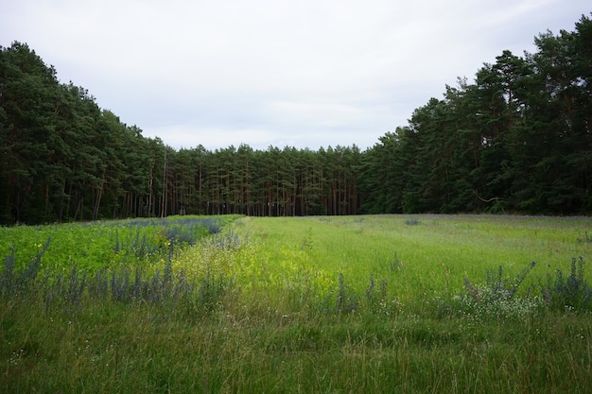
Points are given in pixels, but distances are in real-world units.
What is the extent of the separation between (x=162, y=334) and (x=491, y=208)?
1701 inches

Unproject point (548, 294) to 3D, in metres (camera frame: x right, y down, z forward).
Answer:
(3.91, 1.51, 5.07)

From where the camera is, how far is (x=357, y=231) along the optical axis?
19.9m

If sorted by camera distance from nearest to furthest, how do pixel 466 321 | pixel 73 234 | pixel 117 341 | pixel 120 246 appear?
pixel 117 341, pixel 466 321, pixel 120 246, pixel 73 234

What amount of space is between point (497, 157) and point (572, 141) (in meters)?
14.8

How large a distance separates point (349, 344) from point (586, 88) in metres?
33.6

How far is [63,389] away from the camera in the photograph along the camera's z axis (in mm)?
2498

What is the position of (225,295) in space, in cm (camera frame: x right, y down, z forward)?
(-115, 160, 532)

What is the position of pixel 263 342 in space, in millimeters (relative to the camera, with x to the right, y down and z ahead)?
(-371, 1658, 3717)

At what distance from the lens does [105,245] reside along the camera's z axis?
398 inches

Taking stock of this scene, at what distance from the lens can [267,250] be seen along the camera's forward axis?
37.9 ft

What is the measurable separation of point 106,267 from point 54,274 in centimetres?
138

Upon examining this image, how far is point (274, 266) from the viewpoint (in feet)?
28.0

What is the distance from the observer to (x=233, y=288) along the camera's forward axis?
5855mm

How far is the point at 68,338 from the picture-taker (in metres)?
3.41

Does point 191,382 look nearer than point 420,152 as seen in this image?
Yes

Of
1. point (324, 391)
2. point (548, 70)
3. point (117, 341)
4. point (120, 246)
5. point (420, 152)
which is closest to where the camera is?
point (324, 391)

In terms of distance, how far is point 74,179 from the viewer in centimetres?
4259

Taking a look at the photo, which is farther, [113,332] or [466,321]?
[466,321]

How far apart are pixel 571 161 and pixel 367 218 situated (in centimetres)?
2184

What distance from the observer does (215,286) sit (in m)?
5.57

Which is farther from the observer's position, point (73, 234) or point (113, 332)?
point (73, 234)

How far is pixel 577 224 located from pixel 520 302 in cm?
1594
